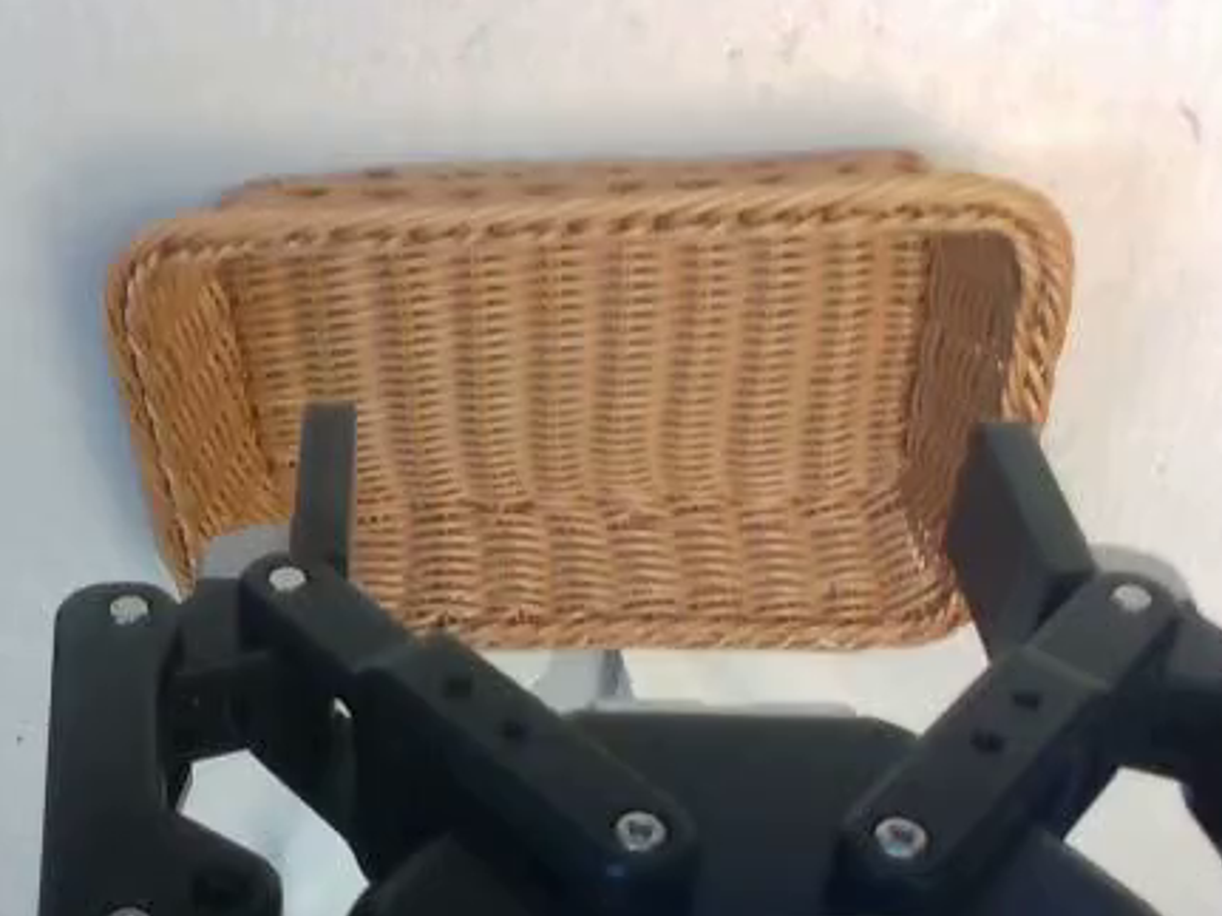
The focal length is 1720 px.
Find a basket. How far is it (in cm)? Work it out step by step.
Location: (174, 358)
Endpoints: (123, 401), (1047, 401)
Size in the image = 1047 - 123 = 924 px
True size ≈ 29.6 cm
Depth = focal length * true size / size in the image = 1720 * 29.6 / 924 = 55.1 cm
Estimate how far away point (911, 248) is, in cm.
57.3
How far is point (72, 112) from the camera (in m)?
0.563
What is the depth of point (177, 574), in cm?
62.3
